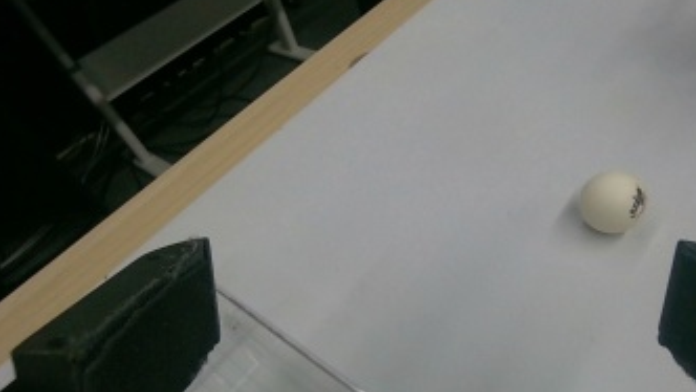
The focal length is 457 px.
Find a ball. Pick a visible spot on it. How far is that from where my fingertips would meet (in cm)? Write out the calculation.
Where the fingertips would meet: pixel (437, 254), depth ~ 11.4 cm
Ball: pixel (613, 202), depth ~ 27.7 cm
Forward = object depth - fingertip depth = 27.7 - 11.4 = 16.3 cm
Right of the fingertips ~ 12.1 cm
Down from the fingertips ~ -2.1 cm
Straight-line distance = sqrt(forward**2 + right**2 + down**2) = sqrt(16.3**2 + 12.1**2 + (-2.1)**2) = 20.4 cm
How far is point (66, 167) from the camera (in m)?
1.236
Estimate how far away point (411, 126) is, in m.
0.415
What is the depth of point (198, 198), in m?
0.408
